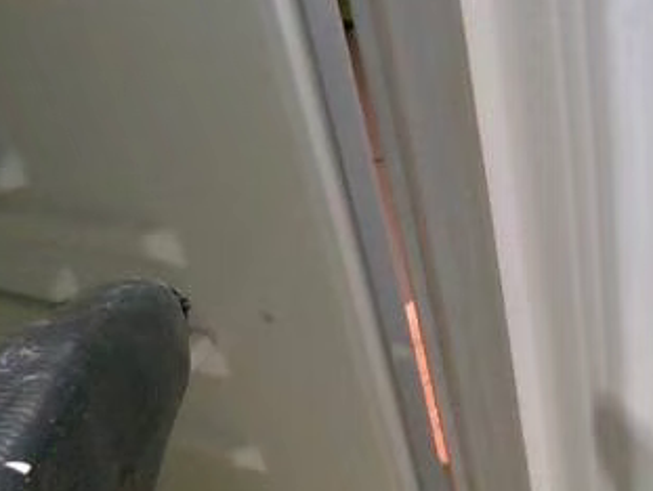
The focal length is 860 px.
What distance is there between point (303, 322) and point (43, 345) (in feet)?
0.98

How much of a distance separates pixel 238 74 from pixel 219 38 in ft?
0.04

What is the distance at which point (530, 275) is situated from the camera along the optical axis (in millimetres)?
263

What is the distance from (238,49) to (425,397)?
0.17 m

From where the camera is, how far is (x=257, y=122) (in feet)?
1.04

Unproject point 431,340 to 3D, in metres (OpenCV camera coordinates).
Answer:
(0.045, 0.041, 0.358)

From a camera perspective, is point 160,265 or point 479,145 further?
point 160,265

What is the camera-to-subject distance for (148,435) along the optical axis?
0.09 meters

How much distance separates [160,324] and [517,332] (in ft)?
0.69

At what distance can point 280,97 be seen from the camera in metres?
0.30

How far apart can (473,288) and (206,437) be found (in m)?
0.22

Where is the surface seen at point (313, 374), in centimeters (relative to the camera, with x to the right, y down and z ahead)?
(-0.5, 6.0, 39.5)

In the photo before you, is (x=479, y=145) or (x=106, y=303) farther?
(x=479, y=145)

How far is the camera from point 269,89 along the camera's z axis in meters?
0.30

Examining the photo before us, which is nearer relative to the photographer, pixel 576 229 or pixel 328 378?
pixel 576 229

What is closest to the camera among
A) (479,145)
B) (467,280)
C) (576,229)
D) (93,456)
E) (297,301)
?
(93,456)

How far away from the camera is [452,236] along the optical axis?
30.7 cm

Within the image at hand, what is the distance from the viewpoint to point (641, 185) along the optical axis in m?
0.19

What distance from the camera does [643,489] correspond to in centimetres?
25.1

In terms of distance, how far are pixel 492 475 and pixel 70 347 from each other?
34.1 cm

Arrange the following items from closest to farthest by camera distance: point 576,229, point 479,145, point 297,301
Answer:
point 576,229 → point 479,145 → point 297,301

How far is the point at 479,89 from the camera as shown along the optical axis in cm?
23.9

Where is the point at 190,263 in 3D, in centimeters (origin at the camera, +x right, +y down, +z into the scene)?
(-6.0, 0.8, 38.8)
